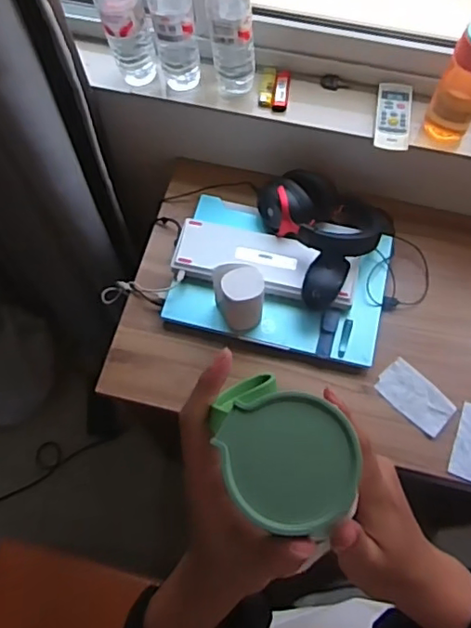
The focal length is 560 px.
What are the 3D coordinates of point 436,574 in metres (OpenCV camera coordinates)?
(0.137, 0.178, 0.387)

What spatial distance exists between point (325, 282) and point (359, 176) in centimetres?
22.0

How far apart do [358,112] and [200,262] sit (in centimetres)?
37.3

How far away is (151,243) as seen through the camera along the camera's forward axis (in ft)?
3.355

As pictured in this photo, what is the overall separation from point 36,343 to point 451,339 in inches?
44.55

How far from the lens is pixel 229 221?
3.337 feet

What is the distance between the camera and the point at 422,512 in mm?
1564

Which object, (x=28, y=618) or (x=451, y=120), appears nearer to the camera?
(x=451, y=120)

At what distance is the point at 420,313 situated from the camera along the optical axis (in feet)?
3.181

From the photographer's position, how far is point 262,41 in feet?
3.060

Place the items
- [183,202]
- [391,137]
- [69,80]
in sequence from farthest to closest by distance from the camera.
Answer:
[183,202]
[391,137]
[69,80]

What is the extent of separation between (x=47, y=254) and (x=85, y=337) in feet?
1.148

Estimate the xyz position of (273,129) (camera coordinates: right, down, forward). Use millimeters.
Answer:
(66, -319, 957)

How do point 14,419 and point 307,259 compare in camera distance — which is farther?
point 14,419

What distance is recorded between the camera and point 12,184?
3.580ft

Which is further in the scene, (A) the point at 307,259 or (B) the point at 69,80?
(A) the point at 307,259

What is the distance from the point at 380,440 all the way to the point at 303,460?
25.71 inches

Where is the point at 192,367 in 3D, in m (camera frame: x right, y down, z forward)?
(-0.071, 0.088, 0.936)

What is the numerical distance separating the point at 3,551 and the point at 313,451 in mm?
1034

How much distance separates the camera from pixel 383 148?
896 millimetres

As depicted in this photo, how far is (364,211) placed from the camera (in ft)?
3.301

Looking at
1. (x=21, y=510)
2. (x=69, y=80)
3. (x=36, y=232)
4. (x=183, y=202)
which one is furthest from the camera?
(x=21, y=510)

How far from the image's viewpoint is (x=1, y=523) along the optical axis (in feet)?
5.156
